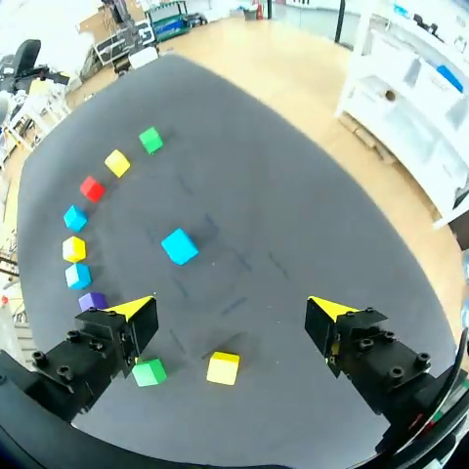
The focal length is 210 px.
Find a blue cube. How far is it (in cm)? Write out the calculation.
Location: (179, 246)
Edges: (169, 234), (189, 260)
Span in pixels = sqrt((189 - 169)**2 + (260 - 234)**2) = 33 px
True span ~ 4.0 cm
Distance = focal length * true span / span in pixels = 210 * 4.0 / 33 = 25.5 cm
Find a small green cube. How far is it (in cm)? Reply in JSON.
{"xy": [149, 373], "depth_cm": 18.4}
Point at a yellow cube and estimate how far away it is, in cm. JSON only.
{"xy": [223, 363], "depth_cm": 18.7}
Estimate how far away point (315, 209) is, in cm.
27.3
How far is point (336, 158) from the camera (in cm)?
112.7
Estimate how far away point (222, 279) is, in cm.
25.1
